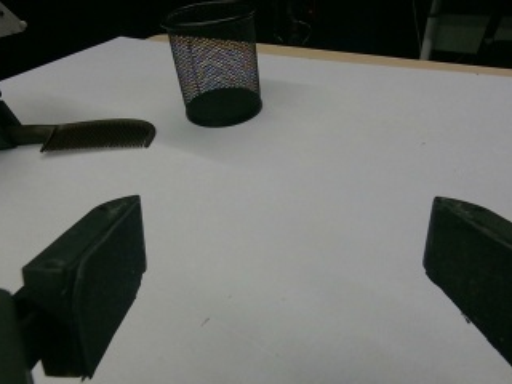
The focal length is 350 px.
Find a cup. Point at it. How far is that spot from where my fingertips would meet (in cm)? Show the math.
Where the fingertips would meet: at (281, 211), depth: about 11.2 cm
Cup: at (208, 28), depth: about 28.8 cm
Forward = object depth - fingertip depth = 28.8 - 11.2 = 17.6 cm
Right of the fingertips: about -4.6 cm
Down from the fingertips: about -14.2 cm
Distance = sqrt(forward^2 + right^2 + down^2) = sqrt(17.6^2 + (-4.6)^2 + (-14.2)^2) = 23.1 cm
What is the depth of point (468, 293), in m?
0.081
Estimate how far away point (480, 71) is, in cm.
42.7
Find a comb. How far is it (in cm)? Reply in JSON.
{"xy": [111, 132], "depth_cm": 35.5}
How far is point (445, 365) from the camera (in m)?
0.157
